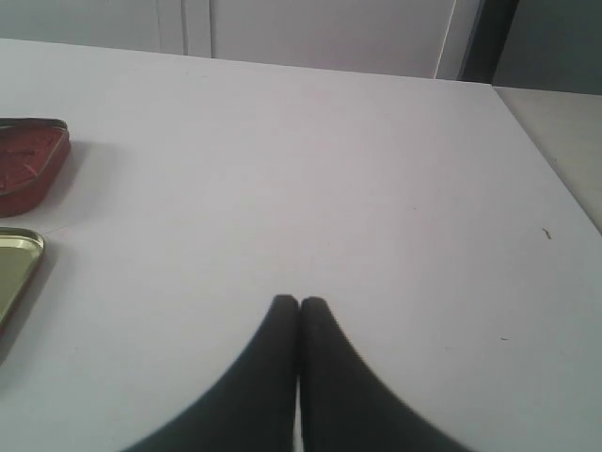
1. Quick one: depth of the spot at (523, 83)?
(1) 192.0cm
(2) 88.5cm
2
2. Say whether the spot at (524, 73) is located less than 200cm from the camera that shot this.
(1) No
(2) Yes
2
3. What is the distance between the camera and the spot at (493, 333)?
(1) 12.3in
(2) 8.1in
1
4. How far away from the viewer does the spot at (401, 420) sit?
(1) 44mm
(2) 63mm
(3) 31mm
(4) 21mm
2
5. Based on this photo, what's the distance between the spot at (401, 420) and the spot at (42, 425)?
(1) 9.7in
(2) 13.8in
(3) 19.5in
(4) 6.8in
1
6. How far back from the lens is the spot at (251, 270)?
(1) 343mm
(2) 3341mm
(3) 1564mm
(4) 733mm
1
